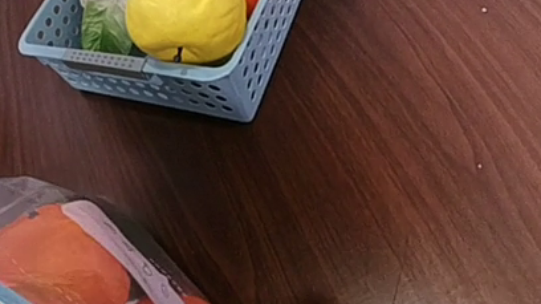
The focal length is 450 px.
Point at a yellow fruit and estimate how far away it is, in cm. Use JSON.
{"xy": [184, 9], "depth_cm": 24.2}
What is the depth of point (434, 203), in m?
0.29
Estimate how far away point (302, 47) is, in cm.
37.5
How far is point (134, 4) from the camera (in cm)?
25.5
